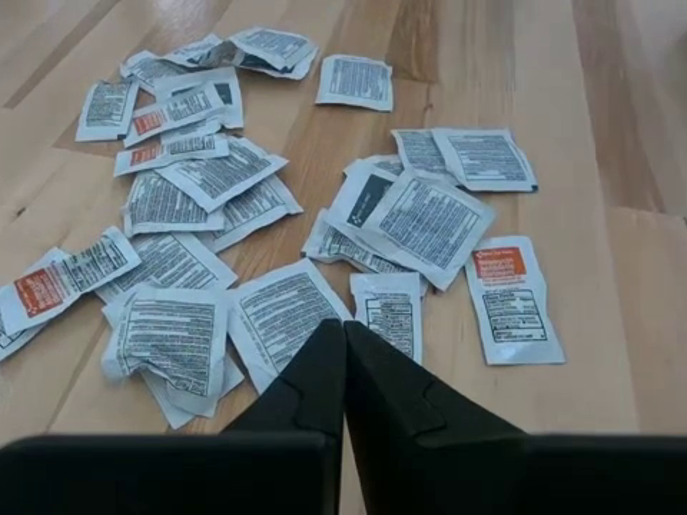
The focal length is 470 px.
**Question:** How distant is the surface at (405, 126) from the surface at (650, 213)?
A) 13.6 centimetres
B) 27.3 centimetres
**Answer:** A)

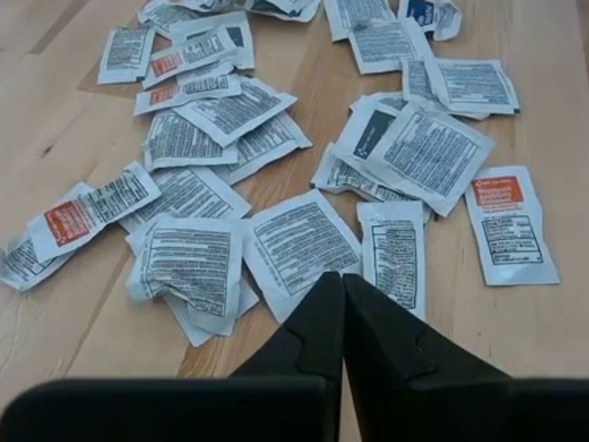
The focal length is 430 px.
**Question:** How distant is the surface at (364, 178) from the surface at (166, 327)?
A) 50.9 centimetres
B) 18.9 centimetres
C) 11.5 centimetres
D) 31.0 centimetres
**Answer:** C)

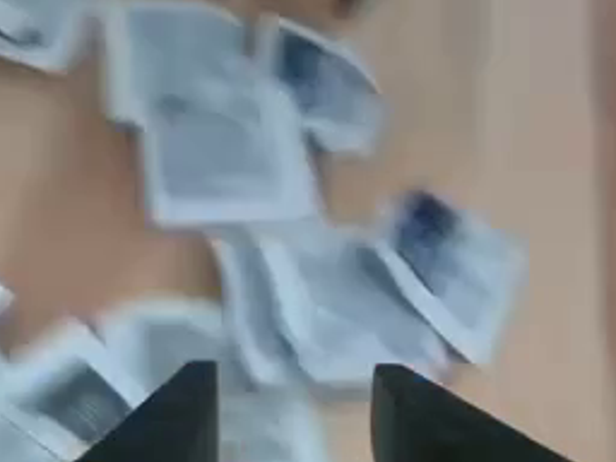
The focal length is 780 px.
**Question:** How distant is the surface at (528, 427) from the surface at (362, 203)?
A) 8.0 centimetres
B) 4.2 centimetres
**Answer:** A)

